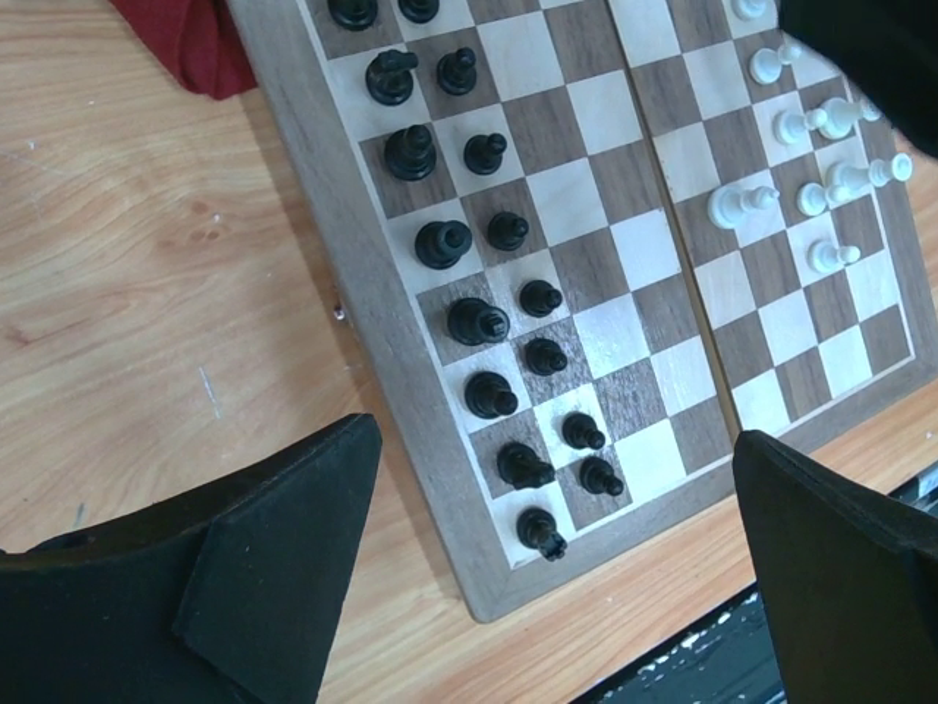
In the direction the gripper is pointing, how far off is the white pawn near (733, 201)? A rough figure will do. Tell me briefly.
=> About 7 in.
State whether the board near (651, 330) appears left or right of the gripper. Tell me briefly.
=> Should be right.
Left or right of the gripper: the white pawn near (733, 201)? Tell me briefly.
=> The white pawn near (733, 201)? right.
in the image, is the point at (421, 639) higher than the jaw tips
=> No.
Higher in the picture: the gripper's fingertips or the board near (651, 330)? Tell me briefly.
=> The board near (651, 330) is higher in the picture.
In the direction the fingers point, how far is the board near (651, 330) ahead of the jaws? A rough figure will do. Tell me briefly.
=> Around 4 in forward.
